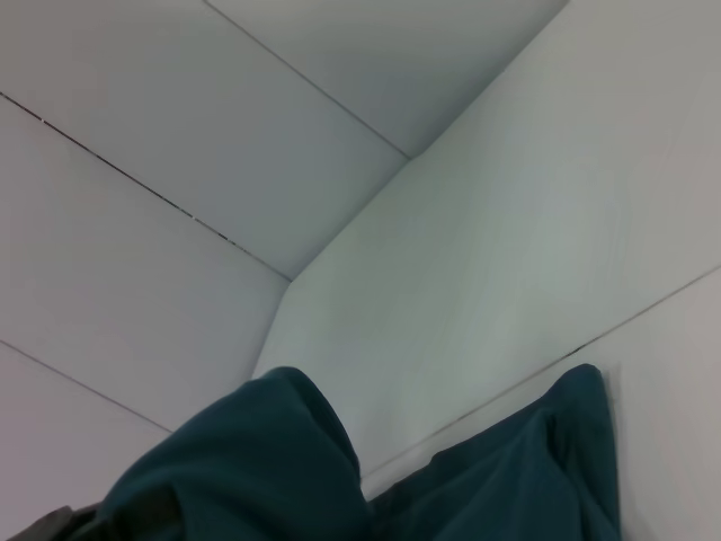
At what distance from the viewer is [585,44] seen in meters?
0.767

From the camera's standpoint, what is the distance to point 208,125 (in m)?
1.157

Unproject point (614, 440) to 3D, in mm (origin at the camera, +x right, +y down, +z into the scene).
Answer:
(138, 93, 383)

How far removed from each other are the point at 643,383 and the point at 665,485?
6.7 centimetres

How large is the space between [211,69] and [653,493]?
93.9 centimetres

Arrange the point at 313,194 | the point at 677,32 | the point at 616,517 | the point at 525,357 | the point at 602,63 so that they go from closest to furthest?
the point at 616,517 → the point at 525,357 → the point at 677,32 → the point at 602,63 → the point at 313,194

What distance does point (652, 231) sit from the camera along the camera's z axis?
18.23 inches

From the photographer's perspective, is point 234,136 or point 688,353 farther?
point 234,136

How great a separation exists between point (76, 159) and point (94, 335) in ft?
1.087

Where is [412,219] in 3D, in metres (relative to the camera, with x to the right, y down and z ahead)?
(0.064, -0.076, 0.942)

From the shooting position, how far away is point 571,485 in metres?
0.365

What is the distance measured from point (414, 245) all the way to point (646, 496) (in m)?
0.556

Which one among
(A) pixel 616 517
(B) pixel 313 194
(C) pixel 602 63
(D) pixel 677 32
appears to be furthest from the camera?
(B) pixel 313 194

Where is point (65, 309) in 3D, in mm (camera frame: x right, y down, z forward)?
(-475, 56, 1086)

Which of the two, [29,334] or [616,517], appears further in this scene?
[29,334]

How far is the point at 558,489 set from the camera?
0.368 metres

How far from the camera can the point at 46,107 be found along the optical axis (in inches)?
46.31

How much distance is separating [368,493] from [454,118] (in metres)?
0.653

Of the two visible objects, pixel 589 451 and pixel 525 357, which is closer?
pixel 589 451

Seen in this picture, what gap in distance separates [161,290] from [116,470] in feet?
1.072

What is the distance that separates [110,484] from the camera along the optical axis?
997 mm

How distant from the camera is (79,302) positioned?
3.627 ft

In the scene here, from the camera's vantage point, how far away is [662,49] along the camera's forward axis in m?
0.602
